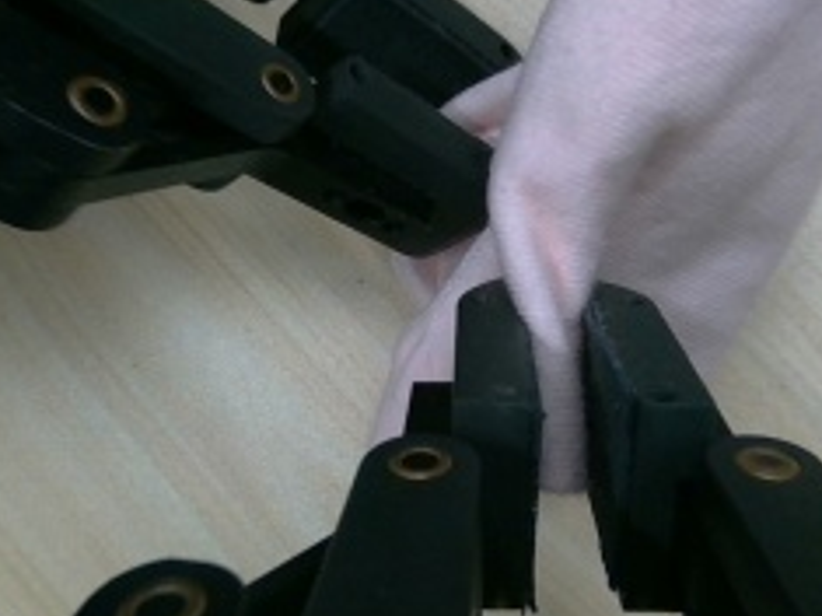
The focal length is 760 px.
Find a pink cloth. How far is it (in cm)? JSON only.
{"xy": [666, 120], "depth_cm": 7.6}
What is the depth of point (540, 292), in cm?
8.3
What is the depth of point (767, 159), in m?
0.087
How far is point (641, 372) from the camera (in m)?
0.071
